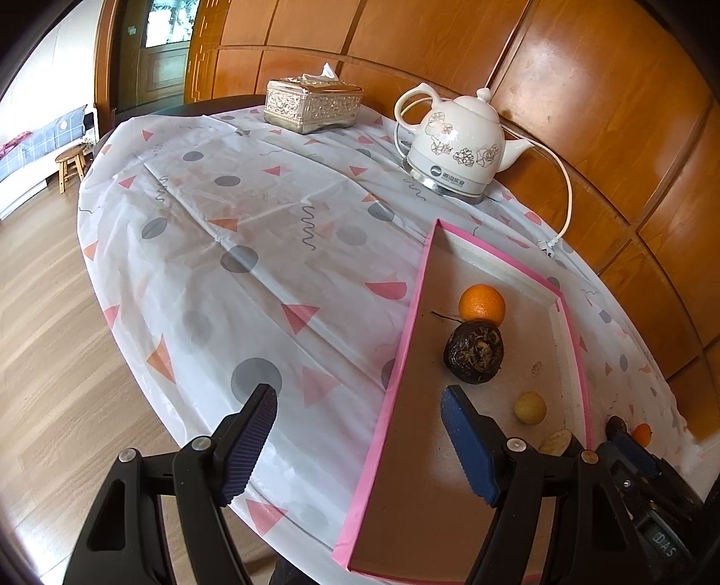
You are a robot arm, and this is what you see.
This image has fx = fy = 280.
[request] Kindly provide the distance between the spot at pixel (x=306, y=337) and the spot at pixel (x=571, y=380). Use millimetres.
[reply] 245 mm
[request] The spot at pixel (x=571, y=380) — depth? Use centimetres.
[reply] 20.3 cm
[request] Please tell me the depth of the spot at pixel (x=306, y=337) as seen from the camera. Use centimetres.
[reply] 17.3 cm
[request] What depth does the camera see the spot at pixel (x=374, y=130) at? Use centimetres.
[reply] 48.7 cm
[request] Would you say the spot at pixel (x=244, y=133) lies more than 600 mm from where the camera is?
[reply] no
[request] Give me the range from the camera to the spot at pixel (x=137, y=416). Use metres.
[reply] 0.135 m
